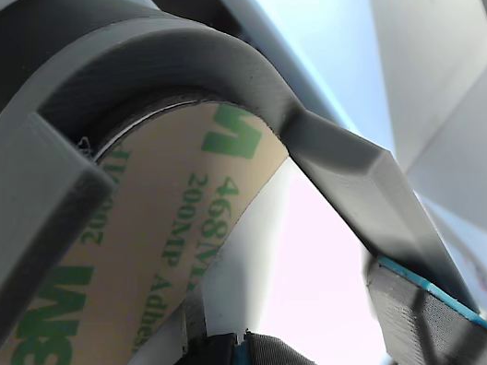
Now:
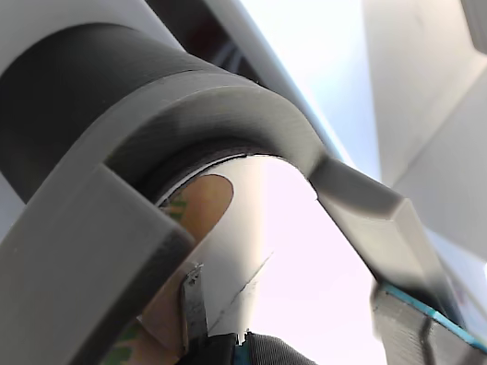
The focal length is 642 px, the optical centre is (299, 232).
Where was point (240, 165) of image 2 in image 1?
[191, 113]
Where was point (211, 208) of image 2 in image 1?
[160, 162]
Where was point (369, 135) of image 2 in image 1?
[380, 113]
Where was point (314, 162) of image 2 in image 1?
[285, 116]
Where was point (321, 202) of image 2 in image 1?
[295, 159]
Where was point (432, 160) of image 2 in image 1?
[449, 140]
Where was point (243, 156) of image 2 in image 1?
[196, 102]
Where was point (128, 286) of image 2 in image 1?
[40, 234]
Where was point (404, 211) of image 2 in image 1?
[384, 165]
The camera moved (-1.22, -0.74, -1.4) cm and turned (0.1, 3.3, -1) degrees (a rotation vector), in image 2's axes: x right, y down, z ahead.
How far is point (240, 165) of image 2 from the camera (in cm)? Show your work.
Same point in image 1: (191, 113)
Lens distortion: small
Without the rotation = (191, 113) rotated by (-0.1, -3.3, 1) degrees = (155, 111)
Disparity in x = 155 − 240 = -85 px
Pixels from centre = 155 − 299 = -144 px
Depth = (focal length × move right − pixels from centre × move ahead) ÷ disparity = (642 × (-1.22) − (-144) × (-1.4)) ÷ (-85) = (-783.24 − 201.6) ÷ (-85) = -984.84 ÷ (-85) = 11.6 cm
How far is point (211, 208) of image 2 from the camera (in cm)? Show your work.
Same point in image 1: (160, 162)
Lens distortion: too large to triangulate
Estimated depth ≈ 10.9 cm
